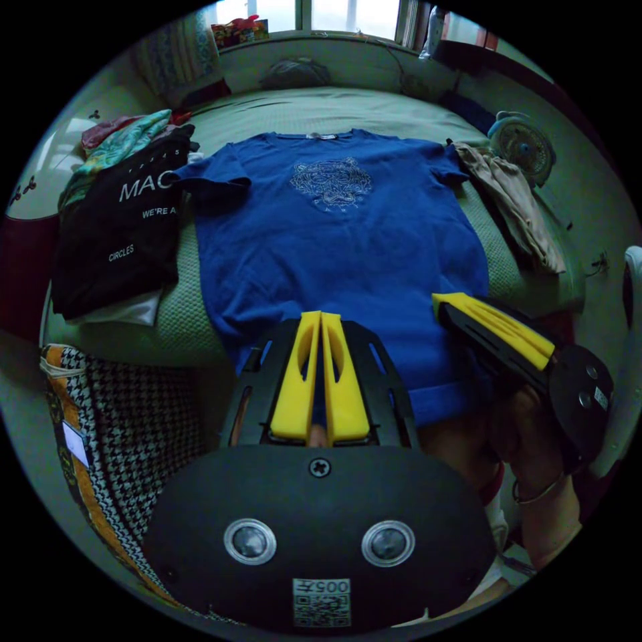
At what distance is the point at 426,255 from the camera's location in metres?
0.238

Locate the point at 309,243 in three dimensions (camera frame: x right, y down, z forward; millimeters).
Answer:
(-20, -112, 241)

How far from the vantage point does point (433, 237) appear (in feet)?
0.801

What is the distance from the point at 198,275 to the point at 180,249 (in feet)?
0.222

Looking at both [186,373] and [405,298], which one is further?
[186,373]

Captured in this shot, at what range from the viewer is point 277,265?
237 millimetres

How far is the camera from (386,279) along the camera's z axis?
0.765 feet

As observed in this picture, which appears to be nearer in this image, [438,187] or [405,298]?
[405,298]

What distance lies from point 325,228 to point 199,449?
0.810 m

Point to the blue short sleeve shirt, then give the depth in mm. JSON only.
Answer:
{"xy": [340, 234], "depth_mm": 243}

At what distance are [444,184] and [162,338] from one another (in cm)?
58.7

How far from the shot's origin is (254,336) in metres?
0.230

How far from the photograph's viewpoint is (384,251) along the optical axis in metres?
0.240

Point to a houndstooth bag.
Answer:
(113, 429)

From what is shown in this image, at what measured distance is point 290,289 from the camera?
235mm

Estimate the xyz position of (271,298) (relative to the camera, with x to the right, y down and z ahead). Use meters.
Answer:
(-0.066, -0.036, 0.233)

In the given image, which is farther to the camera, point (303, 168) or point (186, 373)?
point (186, 373)

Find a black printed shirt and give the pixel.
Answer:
[124,227]

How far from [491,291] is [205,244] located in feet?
1.553

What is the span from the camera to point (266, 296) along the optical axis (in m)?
0.233
